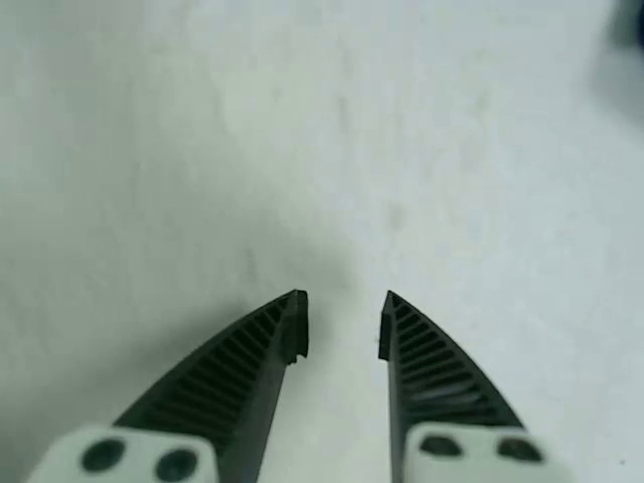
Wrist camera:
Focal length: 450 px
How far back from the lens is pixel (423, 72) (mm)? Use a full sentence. In camera coordinates, pixel (423, 72) has a depth of 153 millimetres.
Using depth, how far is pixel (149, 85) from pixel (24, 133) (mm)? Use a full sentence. The distance from pixel (149, 85) to pixel (24, 133) is 38 millimetres.
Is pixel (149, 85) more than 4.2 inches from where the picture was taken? yep
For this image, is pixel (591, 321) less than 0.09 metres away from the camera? nope
